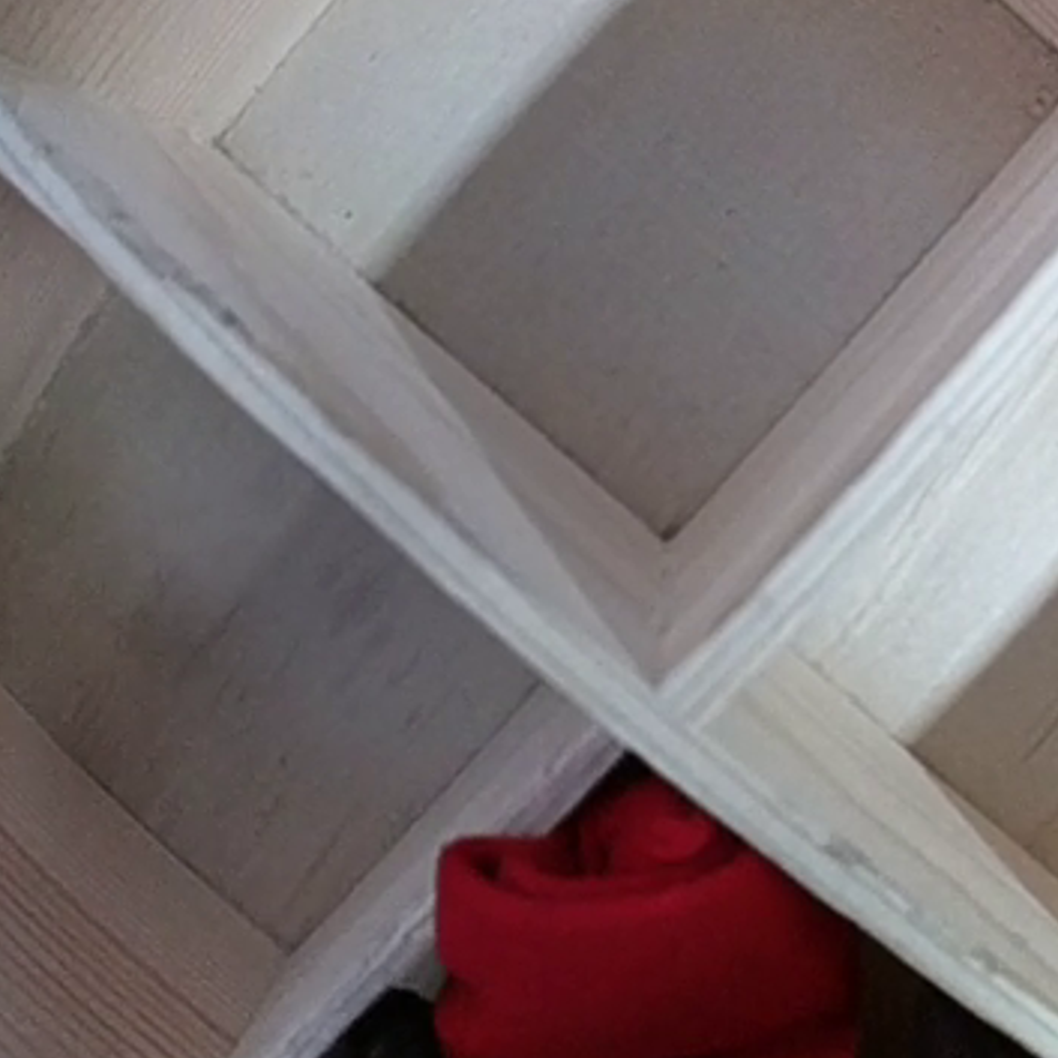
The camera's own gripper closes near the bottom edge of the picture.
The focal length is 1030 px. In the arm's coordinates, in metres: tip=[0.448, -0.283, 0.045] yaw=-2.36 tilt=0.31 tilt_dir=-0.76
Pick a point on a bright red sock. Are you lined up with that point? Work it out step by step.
Bright red sock: at (648, 1002)
Where the gripper would land: (685, 1025)
Gap right in the image ≈ -0.002 m
Gap up in the image ≈ 0.018 m
Image right, in the arm's axes = (cos(yaw), sin(yaw)) = (cos(-2.36), sin(-2.36)) = (-0.710, -0.704)
Image up, in the arm's axes = (-sin(yaw), cos(yaw)) = (0.704, -0.710)
Move = gap right · image right + gap up · image up = -0.002 · (-0.710, -0.704) + 0.018 · (0.704, -0.710) = (0.014, -0.011) m
Goal = tip + move = (0.448, -0.283) + (0.014, -0.011) = (0.462, -0.294) m
Distance to move = √(0.014² + (-0.011)²) = 0.018 m
Lined up (within 0.02 m)? 0.018 < 0.02, so yes
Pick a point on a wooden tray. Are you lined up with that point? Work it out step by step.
Wooden tray: at (409, 259)
Where the gripper would land: (685, 1025)
Gap right in the image ≈ -0.029 m
Gap up in the image ≈ 0.076 m
Image right, in the arm's axes = (cos(yaw), sin(yaw)) = (cos(-2.36), sin(-2.36)) = (-0.710, -0.704)
Image up, in the arm's axes = (-sin(yaw), cos(yaw)) = (0.704, -0.710)
Move = gap right · image right + gap up · image up = -0.029 · (-0.710, -0.704) + 0.076 · (0.704, -0.710) = (0.074, -0.034) m
Goal = tip + move = (0.448, -0.283) + (0.074, -0.034) = (0.522, -0.317) m
Distance to move = √(0.074² + (-0.034)²) = 0.081 m
Lined up (within 0.02 m)? 0.081 ≥ 0.02, so no
